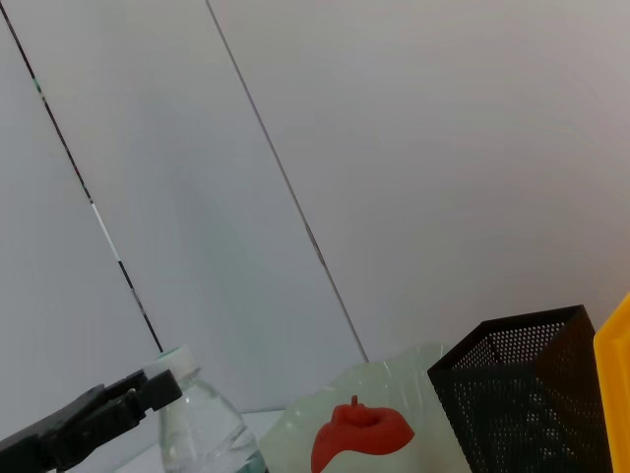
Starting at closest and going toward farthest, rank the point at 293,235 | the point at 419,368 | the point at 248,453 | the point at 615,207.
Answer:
1. the point at 248,453
2. the point at 615,207
3. the point at 419,368
4. the point at 293,235

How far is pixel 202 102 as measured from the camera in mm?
703

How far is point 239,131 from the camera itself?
2.231 ft

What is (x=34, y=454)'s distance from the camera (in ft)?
1.199

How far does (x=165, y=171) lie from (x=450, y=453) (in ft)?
1.690

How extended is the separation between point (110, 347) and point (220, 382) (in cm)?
17.2

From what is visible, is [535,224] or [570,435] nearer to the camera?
[570,435]

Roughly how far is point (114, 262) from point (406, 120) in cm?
56.3

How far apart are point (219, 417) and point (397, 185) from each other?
0.283 metres

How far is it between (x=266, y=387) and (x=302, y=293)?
17.9 centimetres

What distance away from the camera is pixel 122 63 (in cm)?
77.1

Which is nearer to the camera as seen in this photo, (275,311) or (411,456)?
(411,456)

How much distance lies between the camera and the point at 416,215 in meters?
0.566

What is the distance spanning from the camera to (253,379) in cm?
81.5

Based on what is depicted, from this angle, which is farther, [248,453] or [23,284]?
[23,284]

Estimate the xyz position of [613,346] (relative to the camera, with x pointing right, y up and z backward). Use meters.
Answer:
(0.129, -0.048, -0.266)

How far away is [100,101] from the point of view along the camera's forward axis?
2.714 feet

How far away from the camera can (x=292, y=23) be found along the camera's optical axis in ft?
1.922

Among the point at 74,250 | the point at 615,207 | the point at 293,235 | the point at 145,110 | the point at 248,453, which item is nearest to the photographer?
the point at 248,453

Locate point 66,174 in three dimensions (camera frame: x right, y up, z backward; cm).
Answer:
(-37.9, 9.4, -89.3)

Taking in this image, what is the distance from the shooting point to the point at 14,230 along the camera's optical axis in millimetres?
827

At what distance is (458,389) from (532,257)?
0.207 metres

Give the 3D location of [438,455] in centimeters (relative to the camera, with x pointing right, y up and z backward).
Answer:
(8.7, -16.2, -44.6)
